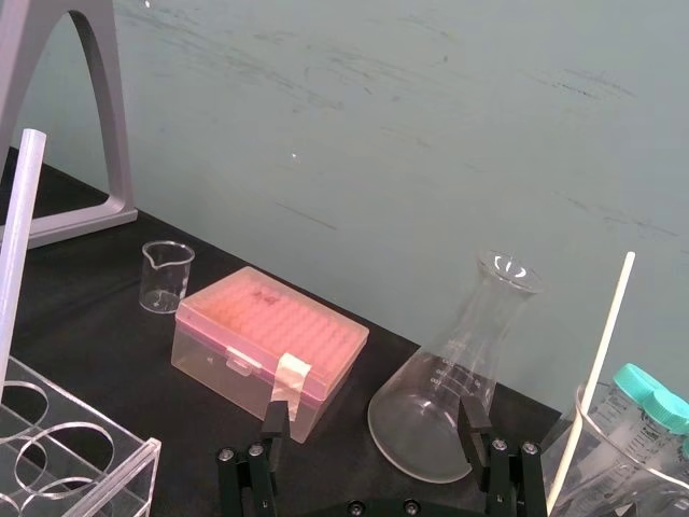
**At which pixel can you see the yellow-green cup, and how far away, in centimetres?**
Not in this picture.

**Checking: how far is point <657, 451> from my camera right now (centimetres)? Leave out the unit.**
24.3

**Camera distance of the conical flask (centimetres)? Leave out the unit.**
30.2

